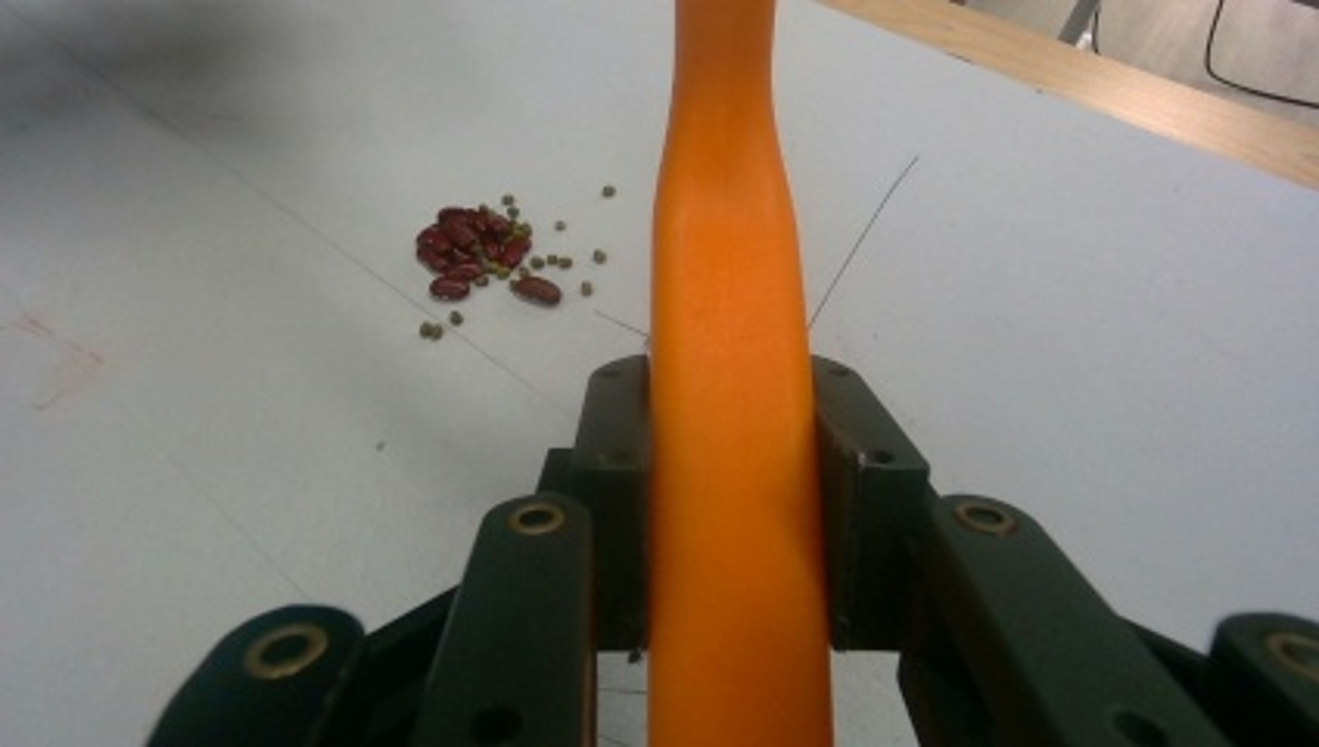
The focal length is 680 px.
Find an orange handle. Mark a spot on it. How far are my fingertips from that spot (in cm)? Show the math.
Where the fingertips would meet: at (711, 412), depth ≈ 11.2 cm
Orange handle: at (738, 630), depth ≈ 7.8 cm
Forward = object depth - fingertip depth = 7.8 - 11.2 = -3.4 cm
Right of the fingertips ≈ 0.0 cm
Down from the fingertips ≈ 2.3 cm
Straight-line distance = √(forward² + right² + down²) = √((-3.4)² + 0.0² + 2.3²) = 4.1 cm
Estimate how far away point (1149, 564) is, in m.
0.206
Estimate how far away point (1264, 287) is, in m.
0.274
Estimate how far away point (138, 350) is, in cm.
23.5
